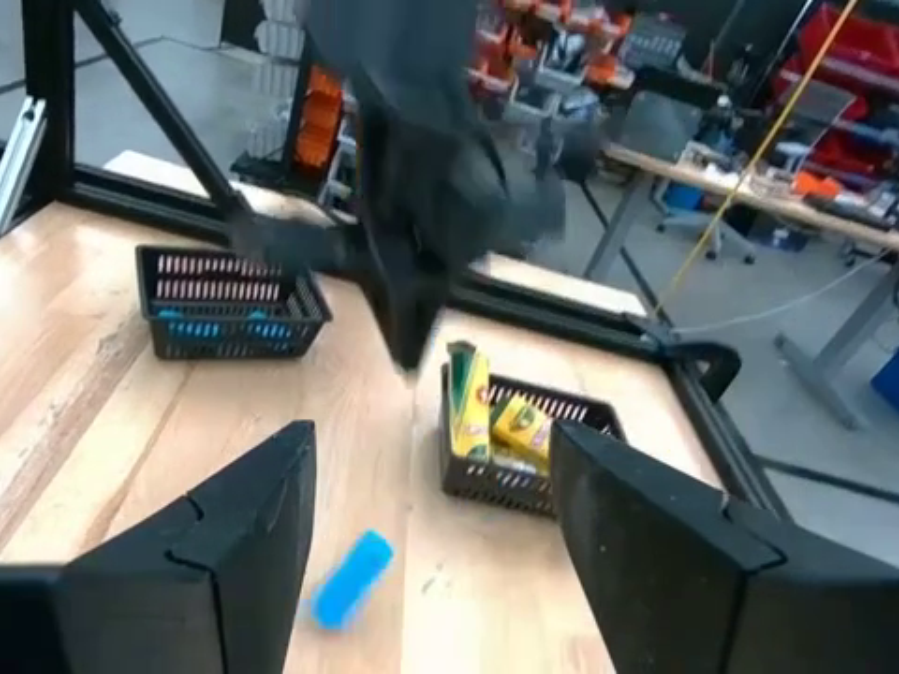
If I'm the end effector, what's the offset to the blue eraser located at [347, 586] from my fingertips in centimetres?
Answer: 2.7 centimeters left; 20.3 centimeters down; 18.6 centimeters forward
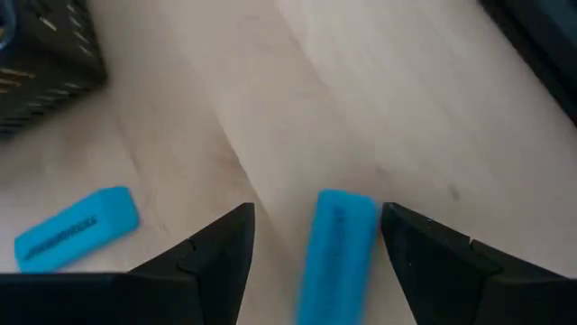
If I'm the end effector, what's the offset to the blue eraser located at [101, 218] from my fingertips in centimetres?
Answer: 9.7 centimeters left; 1.4 centimeters down; 2.1 centimeters forward
